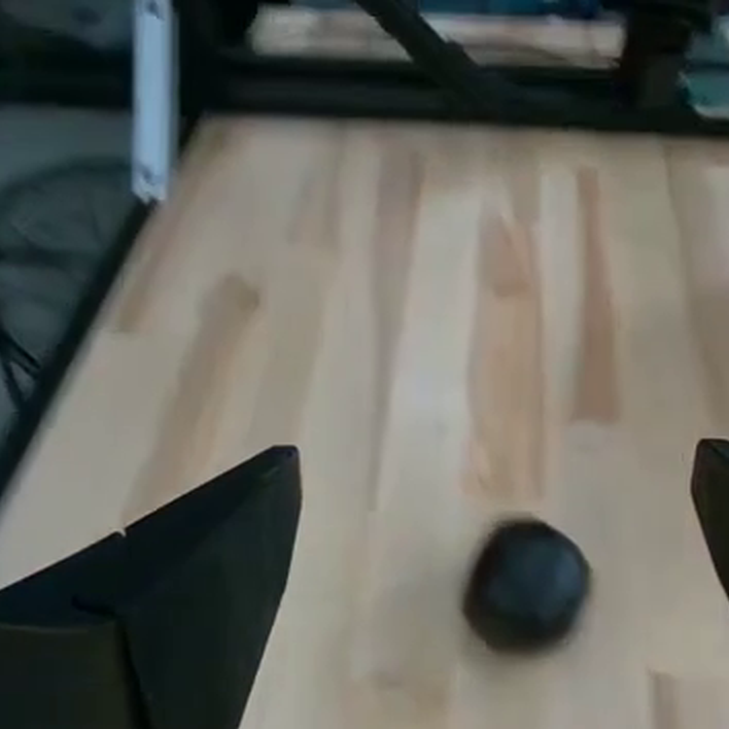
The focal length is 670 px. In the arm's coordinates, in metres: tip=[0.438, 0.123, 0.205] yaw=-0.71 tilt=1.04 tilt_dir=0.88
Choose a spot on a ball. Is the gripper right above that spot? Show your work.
Ball: at (526, 583)
Going straight down, the gripper lands: below the picture
Gap right in the picture ~ 0.014 m
Gap up in the picture ~ 0.049 m
Picture right, in the arm's axes = (cos(yaw), sin(yaw)) = (cos(-0.71), sin(-0.71)) = (0.758, -0.652)
Picture up, in the arm's axes = (-sin(yaw), cos(yaw)) = (0.652, 0.758)
Move = gap right * picture right + gap up * picture up = 0.014 * (0.758, -0.652) + 0.049 * (0.652, 0.758) = (0.043, 0.028) m
New position = tip + move = (0.438, 0.123) + (0.043, 0.028) = (0.481, 0.151) m
Length of the move = sqrt(0.043**2 + 0.028**2) = 0.051 m
Lined up (within 0.02 m)? 0.051 >= 0.02, so no
